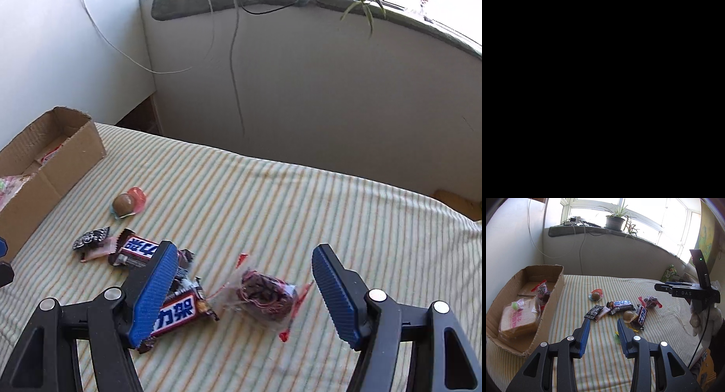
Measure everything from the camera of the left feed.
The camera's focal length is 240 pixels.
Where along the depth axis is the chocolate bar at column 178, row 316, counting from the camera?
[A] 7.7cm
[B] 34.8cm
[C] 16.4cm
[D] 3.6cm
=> [C] 16.4cm
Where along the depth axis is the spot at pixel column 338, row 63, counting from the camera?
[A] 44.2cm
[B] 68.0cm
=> [A] 44.2cm
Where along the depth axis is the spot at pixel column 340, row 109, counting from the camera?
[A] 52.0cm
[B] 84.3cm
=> [A] 52.0cm
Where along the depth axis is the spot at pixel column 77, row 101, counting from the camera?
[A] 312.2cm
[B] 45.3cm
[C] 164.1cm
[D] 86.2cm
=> [B] 45.3cm
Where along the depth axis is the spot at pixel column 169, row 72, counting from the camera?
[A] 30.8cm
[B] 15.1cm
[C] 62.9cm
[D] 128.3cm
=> [C] 62.9cm
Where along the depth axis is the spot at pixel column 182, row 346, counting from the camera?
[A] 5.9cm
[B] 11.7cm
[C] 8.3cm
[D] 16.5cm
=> [D] 16.5cm
